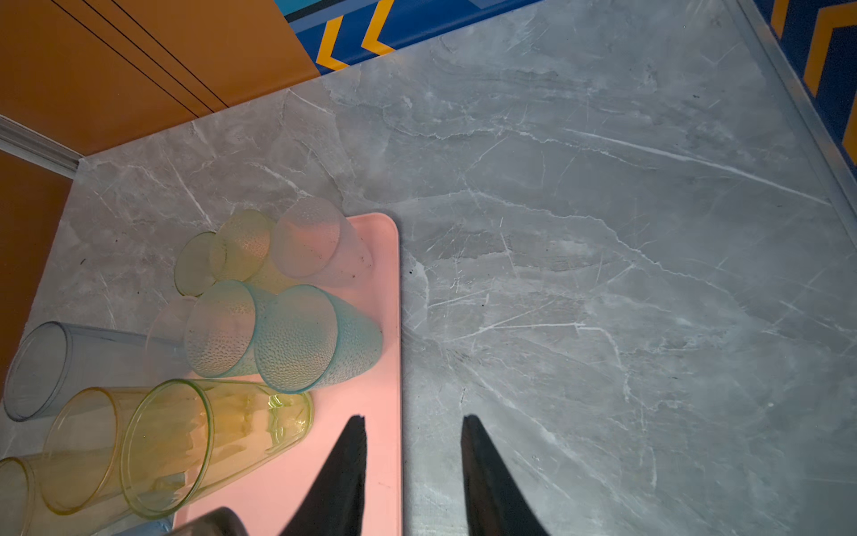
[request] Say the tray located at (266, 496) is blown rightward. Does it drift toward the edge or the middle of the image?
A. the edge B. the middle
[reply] B
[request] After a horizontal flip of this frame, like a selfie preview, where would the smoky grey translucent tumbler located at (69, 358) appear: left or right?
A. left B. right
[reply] B
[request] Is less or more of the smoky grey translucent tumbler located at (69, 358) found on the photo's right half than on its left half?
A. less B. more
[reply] A
